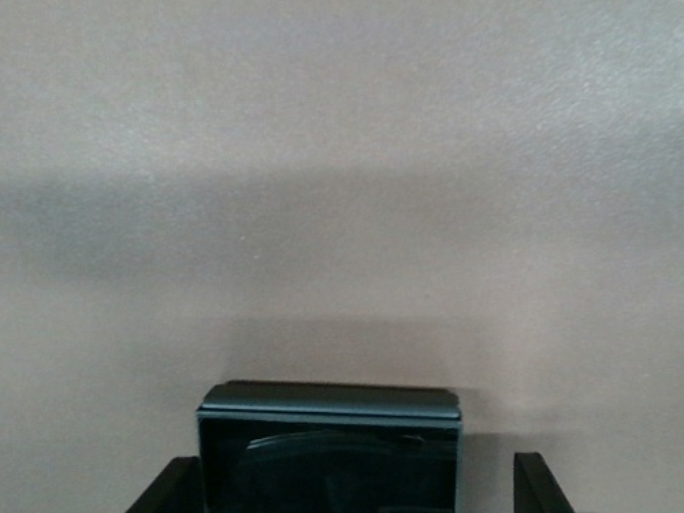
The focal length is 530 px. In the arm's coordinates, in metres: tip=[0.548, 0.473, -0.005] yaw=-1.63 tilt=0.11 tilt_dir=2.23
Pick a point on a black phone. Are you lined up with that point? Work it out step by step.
Black phone: at (331, 502)
Where the gripper would land: (358, 464)
Error right in the picture ~ -0.005 m
Error up in the picture ~ -0.001 m
Picture right, in the arm's axes = (cos(yaw), sin(yaw)) = (cos(-1.63), sin(-1.63)) = (-0.059, -0.998)
Picture up, in the arm's axes = (-sin(yaw), cos(yaw)) = (0.998, -0.059)
Move = error right * picture right + error up * picture up = -0.005 * (-0.059, -0.998) + (-0.001) * (0.998, -0.059) = (-0.001, 0.005) m
Target = tip + move = (0.548, 0.473) + (-0.001, 0.005) = (0.547, 0.478) m
Distance to move = sqrt((-0.001)**2 + 0.005**2) = 0.005 m
Lined up (within 0.02 m)? 0.005 < 0.02, so yes
